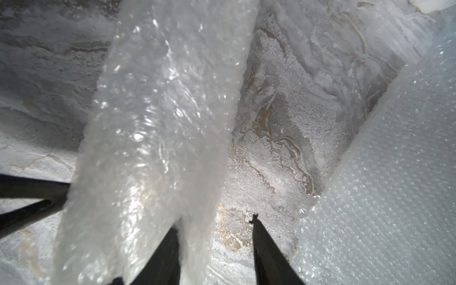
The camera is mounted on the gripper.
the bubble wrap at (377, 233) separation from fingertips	26.4 cm
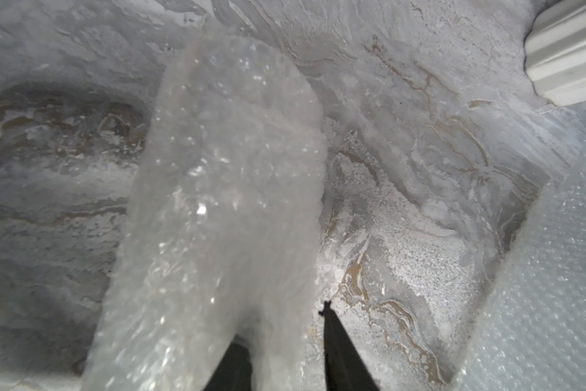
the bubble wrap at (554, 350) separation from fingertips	28.0 cm
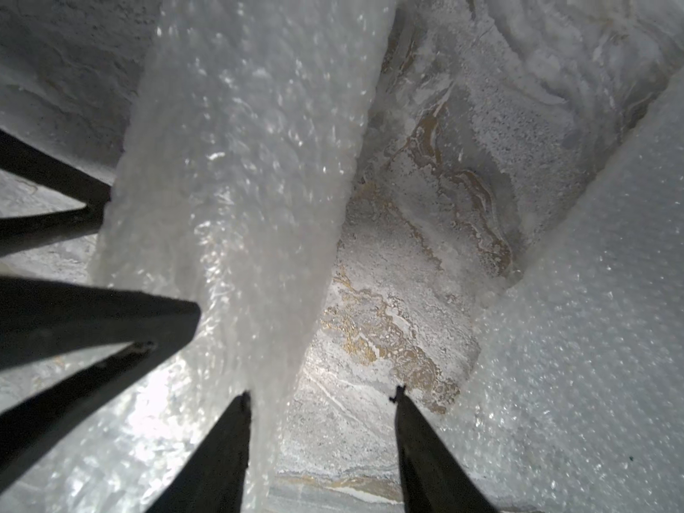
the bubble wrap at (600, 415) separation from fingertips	26.1 cm
